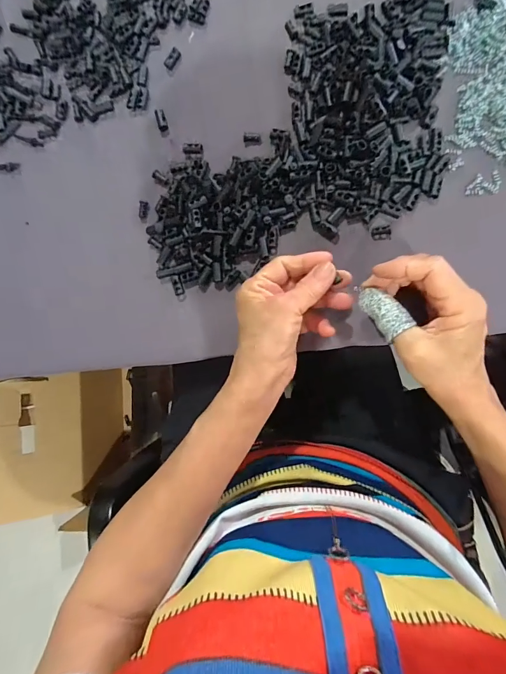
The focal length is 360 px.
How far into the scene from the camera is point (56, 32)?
377 millimetres

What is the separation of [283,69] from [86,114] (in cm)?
20.2

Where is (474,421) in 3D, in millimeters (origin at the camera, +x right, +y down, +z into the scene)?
(162, 62, 267)

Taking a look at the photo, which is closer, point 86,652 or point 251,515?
point 86,652

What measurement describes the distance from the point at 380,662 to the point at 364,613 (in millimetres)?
23

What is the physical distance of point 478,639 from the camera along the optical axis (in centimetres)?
18.8

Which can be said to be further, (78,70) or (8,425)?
(8,425)

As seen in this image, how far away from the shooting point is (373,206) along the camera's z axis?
32.4 centimetres

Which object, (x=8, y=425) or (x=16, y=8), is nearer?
(x=16, y=8)

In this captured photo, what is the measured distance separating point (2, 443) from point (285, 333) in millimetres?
653

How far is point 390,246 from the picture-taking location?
0.327 meters

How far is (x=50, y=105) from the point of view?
1.233 feet

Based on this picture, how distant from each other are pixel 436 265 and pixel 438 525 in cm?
24.2

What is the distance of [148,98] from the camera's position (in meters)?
0.361

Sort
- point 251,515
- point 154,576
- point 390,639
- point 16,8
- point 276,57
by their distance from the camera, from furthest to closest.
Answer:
point 16,8 > point 276,57 > point 251,515 > point 154,576 > point 390,639

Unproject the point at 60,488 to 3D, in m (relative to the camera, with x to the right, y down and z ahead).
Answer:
(-0.386, 0.303, 0.728)

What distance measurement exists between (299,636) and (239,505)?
0.136 meters

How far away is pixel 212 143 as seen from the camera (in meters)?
0.354

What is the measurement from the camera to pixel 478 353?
0.821ft

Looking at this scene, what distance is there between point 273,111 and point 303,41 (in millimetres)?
68

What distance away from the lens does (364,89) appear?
0.312 meters

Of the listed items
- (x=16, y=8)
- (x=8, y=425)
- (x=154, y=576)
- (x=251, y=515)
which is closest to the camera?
(x=154, y=576)

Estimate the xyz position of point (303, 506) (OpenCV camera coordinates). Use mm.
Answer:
(43, 145, 309)
